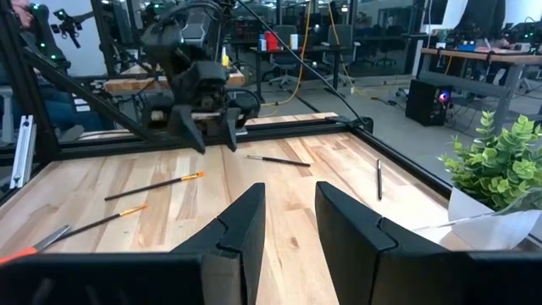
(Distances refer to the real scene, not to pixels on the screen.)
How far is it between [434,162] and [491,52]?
4.459 feet

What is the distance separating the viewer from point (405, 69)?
5.193 meters

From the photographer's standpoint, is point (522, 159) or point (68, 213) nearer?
point (522, 159)

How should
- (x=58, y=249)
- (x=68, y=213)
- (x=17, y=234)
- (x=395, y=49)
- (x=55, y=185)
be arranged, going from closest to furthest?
(x=58, y=249) < (x=17, y=234) < (x=68, y=213) < (x=55, y=185) < (x=395, y=49)

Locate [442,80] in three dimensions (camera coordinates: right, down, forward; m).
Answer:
(2.010, -0.807, 3.178)

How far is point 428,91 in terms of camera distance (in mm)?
3175

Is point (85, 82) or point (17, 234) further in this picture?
point (85, 82)

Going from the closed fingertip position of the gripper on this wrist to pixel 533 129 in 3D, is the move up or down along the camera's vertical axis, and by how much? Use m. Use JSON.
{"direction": "up", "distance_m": 0.042}

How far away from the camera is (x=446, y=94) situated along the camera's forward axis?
3108 millimetres

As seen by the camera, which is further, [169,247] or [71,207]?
[71,207]

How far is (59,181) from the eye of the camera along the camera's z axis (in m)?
0.526

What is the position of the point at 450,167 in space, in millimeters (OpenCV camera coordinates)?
(238, 22, 360)

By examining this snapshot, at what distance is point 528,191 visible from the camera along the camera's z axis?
0.945 feet

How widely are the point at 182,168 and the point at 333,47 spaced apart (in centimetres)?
444.2

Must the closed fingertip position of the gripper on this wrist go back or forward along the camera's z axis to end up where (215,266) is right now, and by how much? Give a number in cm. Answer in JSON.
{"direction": "back", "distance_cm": 6.7}

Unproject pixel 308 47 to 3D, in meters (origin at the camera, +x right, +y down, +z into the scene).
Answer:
(0.643, -1.704, 4.540)

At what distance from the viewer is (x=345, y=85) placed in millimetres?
5050

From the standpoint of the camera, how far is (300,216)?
42.3cm

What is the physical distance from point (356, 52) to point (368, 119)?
4.691m

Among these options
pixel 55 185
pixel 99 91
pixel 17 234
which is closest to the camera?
pixel 17 234

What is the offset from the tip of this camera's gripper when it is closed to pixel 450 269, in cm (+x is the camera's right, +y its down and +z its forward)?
(1.5, -0.2, -7.1)

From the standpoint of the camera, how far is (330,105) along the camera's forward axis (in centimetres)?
375.9

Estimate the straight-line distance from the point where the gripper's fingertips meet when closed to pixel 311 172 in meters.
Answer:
0.448

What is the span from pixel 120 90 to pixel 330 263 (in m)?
1.690

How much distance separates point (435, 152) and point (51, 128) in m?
2.827

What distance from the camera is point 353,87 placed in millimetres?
4936

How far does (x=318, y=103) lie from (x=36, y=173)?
3579 mm
